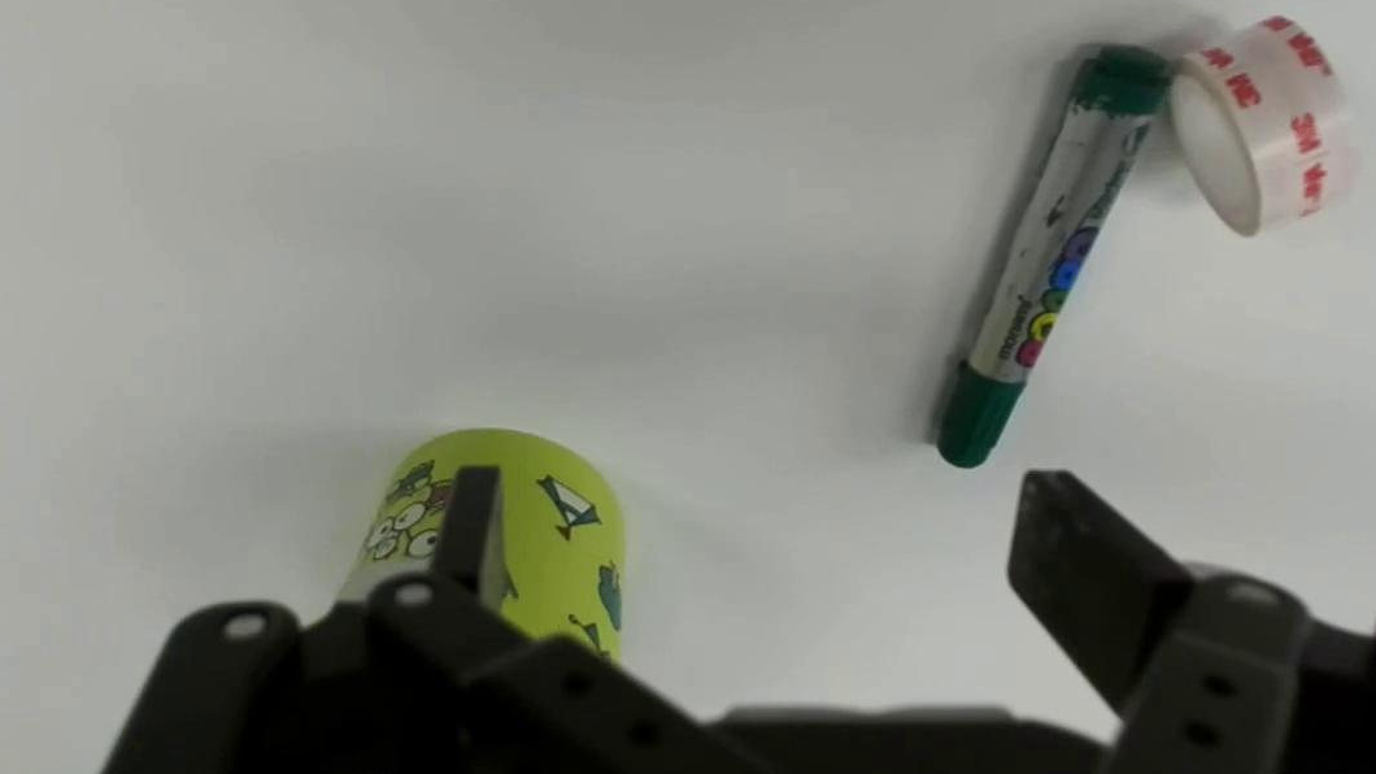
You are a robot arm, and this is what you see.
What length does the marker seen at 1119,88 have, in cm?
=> Best guess, 12.1 cm.
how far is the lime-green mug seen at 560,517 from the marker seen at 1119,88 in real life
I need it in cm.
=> That's roughly 17.8 cm.
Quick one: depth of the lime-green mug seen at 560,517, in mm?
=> 279 mm.
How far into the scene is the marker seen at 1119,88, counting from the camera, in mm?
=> About 216 mm from the camera.
